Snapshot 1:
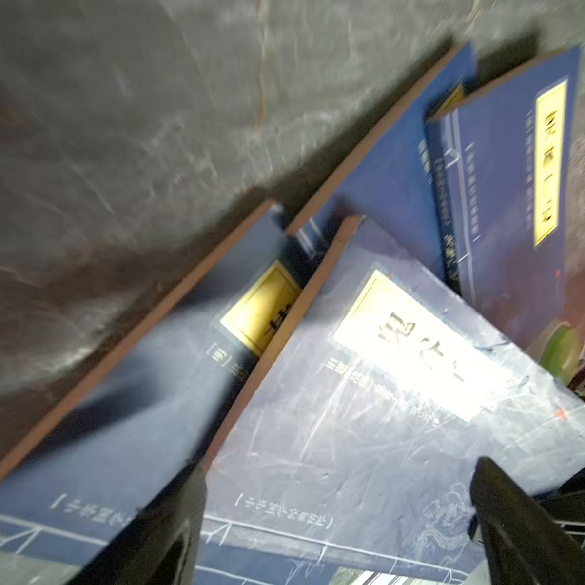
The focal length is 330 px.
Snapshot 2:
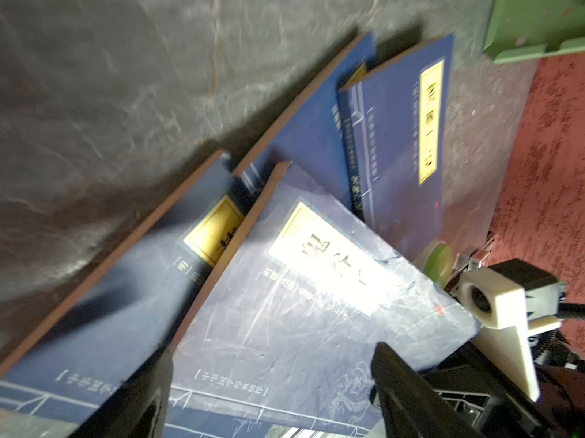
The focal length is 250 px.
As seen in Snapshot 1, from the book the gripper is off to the right.
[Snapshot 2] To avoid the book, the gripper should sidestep right.
